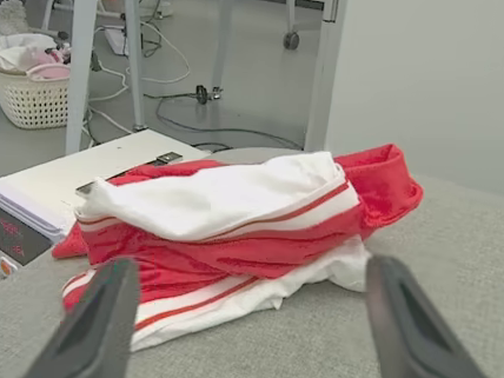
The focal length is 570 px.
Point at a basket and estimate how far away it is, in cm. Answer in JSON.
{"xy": [33, 100], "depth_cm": 137.1}
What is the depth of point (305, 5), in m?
2.794
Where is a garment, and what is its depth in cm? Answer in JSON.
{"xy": [237, 233], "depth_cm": 30.3}
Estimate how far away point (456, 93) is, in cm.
68.7
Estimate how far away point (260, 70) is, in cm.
202.2
